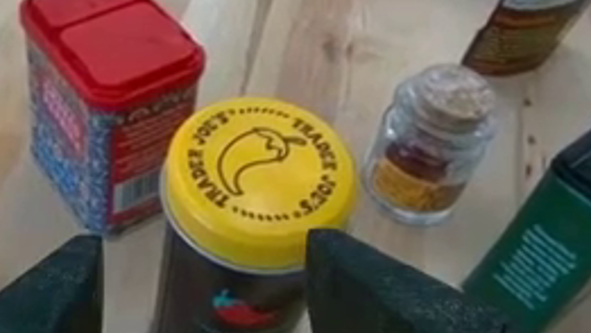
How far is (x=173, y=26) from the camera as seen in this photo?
25.8 cm

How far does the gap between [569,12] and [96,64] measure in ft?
0.830

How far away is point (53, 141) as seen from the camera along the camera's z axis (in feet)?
0.924

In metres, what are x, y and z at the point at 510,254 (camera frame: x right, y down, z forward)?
(0.073, 0.031, 0.281)

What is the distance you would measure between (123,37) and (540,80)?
0.802 ft

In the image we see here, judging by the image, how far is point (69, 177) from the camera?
11.14 inches

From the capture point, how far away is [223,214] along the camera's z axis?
0.577ft

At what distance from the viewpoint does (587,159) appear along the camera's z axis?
0.254 metres

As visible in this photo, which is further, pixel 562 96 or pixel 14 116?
pixel 562 96

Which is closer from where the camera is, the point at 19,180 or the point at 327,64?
the point at 19,180

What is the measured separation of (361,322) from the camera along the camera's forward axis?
88 millimetres

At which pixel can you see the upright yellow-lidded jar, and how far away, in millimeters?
(245, 254), 177 millimeters

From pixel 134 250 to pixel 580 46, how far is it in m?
0.280

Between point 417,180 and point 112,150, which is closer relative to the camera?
point 112,150

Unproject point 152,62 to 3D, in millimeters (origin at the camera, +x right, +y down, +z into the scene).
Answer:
(-48, -35, 243)

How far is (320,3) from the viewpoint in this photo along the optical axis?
42.3 cm

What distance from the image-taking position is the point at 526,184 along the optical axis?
1.179ft

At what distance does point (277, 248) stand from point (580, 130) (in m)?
0.259
